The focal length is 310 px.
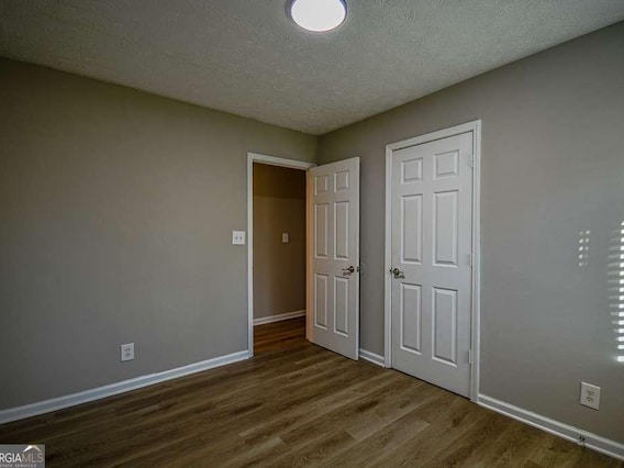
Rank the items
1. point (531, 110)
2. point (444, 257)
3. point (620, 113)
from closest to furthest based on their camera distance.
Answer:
point (620, 113) → point (531, 110) → point (444, 257)

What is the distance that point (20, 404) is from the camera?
2243mm

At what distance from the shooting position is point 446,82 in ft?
7.87

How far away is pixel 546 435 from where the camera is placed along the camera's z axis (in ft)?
6.22

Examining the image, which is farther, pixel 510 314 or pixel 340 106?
pixel 340 106

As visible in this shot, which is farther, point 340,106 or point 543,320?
point 340,106

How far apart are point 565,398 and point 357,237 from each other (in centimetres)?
197

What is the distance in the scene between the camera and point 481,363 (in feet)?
7.45

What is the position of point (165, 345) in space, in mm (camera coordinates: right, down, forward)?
(-1278, 977, 2805)

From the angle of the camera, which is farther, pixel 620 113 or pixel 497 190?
pixel 497 190

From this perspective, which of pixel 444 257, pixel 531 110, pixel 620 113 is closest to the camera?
pixel 620 113

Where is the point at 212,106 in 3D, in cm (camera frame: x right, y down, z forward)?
(-92, -119, 296)

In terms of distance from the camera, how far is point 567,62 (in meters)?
1.86

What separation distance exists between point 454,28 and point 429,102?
893 mm

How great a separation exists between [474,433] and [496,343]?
2.03ft

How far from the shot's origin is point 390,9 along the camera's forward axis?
161 cm

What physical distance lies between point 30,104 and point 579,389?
13.3 ft

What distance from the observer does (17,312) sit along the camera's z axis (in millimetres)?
2236

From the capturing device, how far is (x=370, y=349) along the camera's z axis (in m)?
3.13

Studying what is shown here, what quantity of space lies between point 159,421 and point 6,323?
4.01ft

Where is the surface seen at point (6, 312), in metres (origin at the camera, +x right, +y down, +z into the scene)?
(-2.05, 0.53, 2.20)

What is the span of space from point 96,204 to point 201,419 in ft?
5.82

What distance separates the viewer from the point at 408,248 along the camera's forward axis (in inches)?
110
